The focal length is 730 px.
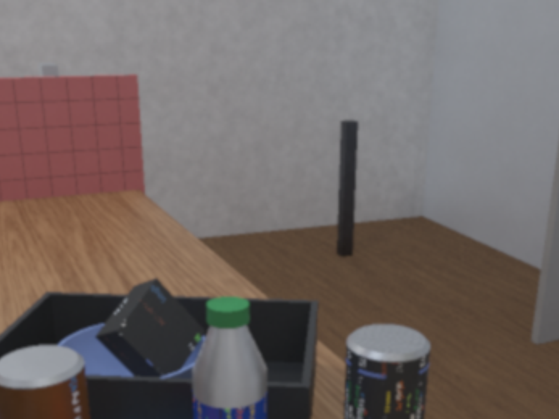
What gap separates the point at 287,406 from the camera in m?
0.594

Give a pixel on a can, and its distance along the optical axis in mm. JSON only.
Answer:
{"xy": [385, 403], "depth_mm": 549}

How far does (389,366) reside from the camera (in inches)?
21.32

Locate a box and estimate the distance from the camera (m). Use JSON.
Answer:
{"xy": [150, 332], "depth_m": 0.686}

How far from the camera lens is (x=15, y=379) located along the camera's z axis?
501 mm

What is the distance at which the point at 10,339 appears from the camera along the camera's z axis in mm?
699

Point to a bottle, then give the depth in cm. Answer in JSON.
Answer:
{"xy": [231, 416], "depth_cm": 50.4}

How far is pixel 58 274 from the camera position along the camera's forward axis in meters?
1.091

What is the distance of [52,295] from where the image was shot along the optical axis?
80.0cm

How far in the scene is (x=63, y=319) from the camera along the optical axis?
80.6 cm
